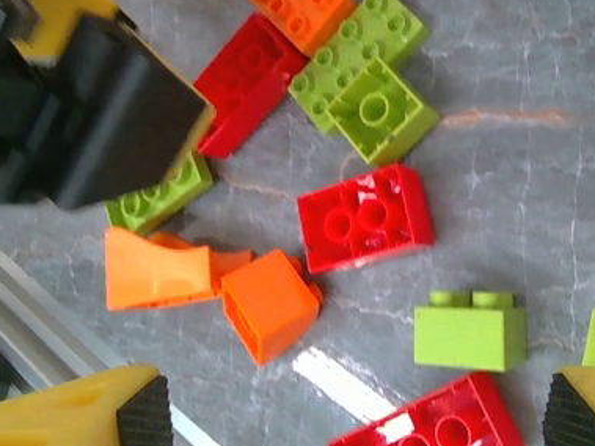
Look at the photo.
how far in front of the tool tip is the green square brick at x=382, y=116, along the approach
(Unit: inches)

6.5 inches

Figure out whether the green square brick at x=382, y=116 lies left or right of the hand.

Right

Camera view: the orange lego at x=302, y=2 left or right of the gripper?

Left

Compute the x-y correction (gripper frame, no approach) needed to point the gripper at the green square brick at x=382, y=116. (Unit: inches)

Right: 0.4 inches, then down: 0.8 inches

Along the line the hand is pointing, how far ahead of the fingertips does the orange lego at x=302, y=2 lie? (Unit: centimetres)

21.1 centimetres

